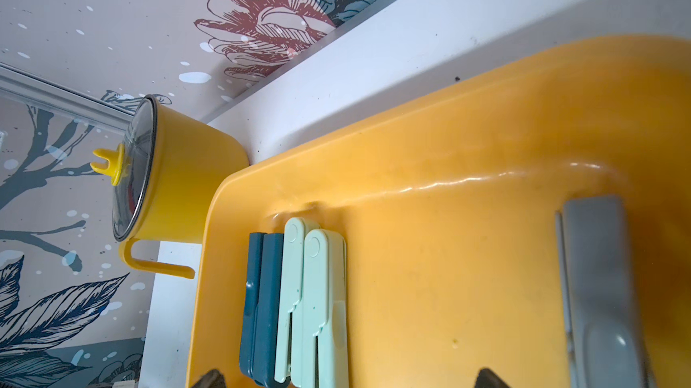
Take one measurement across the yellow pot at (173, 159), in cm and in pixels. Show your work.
Physical size ≈ 18.1 cm
Opposite edges: (122, 258), (190, 118)
Apparent size = √((190 − 122)² + (258 − 118)²) = 156 px
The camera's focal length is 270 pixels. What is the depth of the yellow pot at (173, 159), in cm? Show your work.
Distance from the camera = focal length × physical size ÷ apparent size = 270 × 18.1 ÷ 156 = 31.3 cm
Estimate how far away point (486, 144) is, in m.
0.146
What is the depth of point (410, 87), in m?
0.232
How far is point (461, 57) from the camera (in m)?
0.205
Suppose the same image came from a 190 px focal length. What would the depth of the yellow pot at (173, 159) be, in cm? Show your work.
Distance from the camera = focal length × physical size ÷ apparent size = 190 × 18.1 ÷ 156 = 22.0 cm
